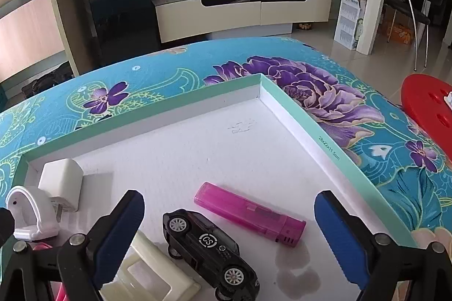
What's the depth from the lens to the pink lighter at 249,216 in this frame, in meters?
0.144 m
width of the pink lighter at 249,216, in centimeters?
1.9 cm
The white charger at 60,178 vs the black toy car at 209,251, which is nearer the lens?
the black toy car
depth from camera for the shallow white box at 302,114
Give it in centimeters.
19.3 cm
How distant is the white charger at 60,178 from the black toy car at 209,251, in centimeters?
14.2 cm
